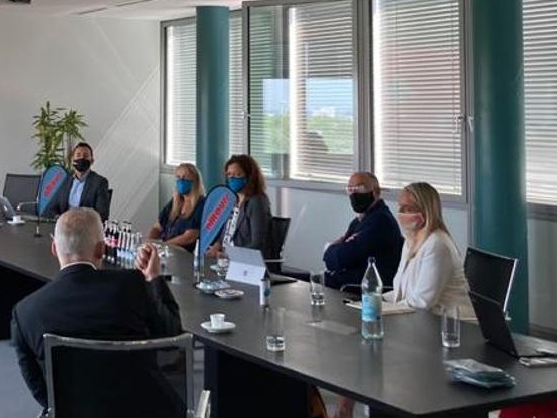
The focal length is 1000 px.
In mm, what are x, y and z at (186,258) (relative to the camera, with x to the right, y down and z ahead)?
(-514, 275, 5579)

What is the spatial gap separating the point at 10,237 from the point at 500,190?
323 cm

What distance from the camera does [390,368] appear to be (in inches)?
122

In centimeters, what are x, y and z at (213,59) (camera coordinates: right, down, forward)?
(-63, -144, 966)

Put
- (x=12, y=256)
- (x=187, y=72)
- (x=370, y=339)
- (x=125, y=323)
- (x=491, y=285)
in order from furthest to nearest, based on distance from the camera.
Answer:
(x=187, y=72)
(x=12, y=256)
(x=491, y=285)
(x=370, y=339)
(x=125, y=323)

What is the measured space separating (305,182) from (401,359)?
611 centimetres

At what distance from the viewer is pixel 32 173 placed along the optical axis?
11018mm

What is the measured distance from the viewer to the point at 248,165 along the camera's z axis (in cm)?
631

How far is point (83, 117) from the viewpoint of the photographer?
442 inches

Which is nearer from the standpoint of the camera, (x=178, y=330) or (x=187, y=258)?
(x=178, y=330)

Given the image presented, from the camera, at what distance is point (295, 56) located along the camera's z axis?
9.35 metres

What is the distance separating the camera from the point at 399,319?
3.94 meters

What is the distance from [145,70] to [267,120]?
2547 mm

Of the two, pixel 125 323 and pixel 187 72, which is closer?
pixel 125 323

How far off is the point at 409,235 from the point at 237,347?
4.34 feet

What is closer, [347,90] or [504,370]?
[504,370]

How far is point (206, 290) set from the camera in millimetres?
4470

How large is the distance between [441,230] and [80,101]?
7567mm

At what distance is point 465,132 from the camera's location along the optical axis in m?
7.60

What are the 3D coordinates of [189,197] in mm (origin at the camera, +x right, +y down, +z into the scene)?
(-610, -76, 6845)

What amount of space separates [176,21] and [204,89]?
2.01 meters

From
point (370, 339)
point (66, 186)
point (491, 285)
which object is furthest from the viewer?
point (66, 186)

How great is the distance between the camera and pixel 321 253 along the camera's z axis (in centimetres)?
904
